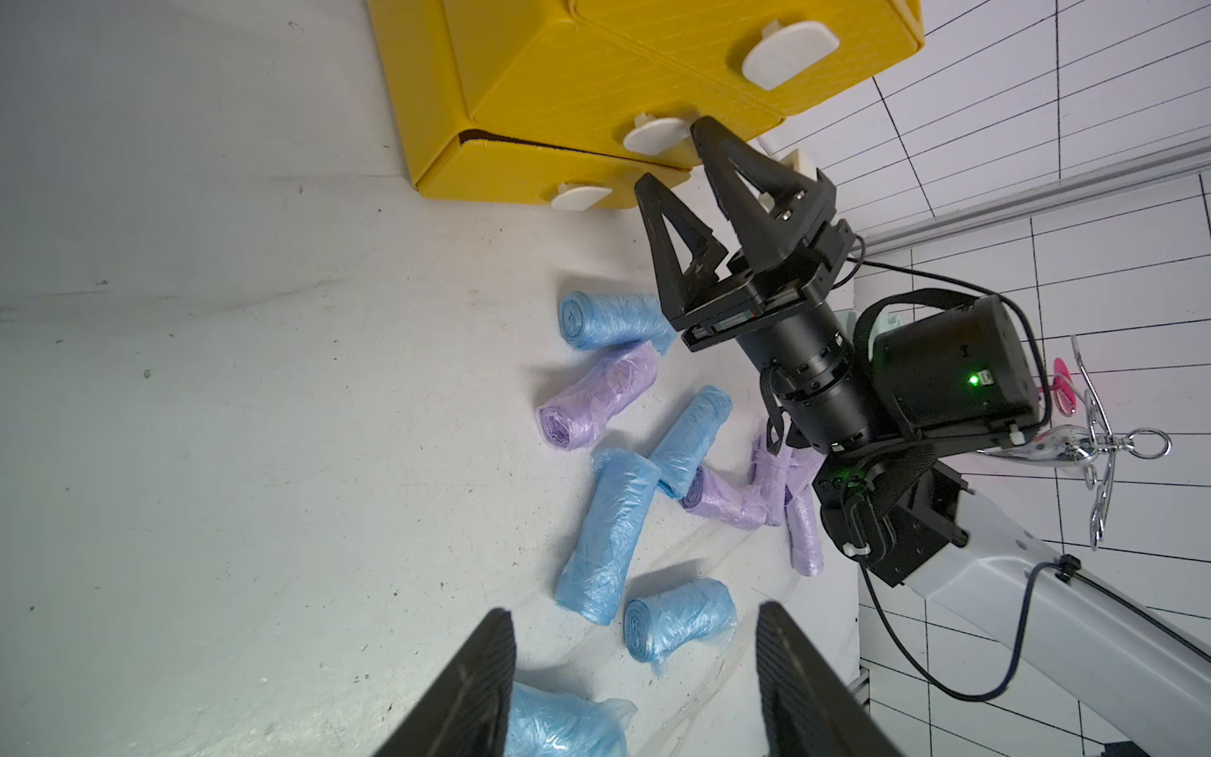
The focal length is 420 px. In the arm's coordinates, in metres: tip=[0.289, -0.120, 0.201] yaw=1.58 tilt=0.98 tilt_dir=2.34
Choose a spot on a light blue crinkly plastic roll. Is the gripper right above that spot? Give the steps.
Light blue crinkly plastic roll: at (599, 563)
Where the gripper would land: (363, 520)
Gap right in the picture ~ 0.136 m
Gap up in the picture ~ -0.039 m
Picture right, in the arm's axes = (cos(yaw), sin(yaw)) = (cos(1.58), sin(1.58)) = (-0.009, 1.000)
Picture up, in the arm's axes = (-sin(yaw), cos(yaw)) = (-1.000, -0.009)
Move = gap right * picture right + gap up * picture up = 0.136 * (-0.009, 1.000) + (-0.039) * (-1.000, -0.009) = (0.038, 0.136) m
Goal = tip + move = (0.289, -0.120) + (0.038, 0.136) = (0.327, 0.016) m
Length of the move = sqrt(0.038**2 + 0.136**2) = 0.141 m
Lined up (within 0.02 m)? 0.141 >= 0.02, so no
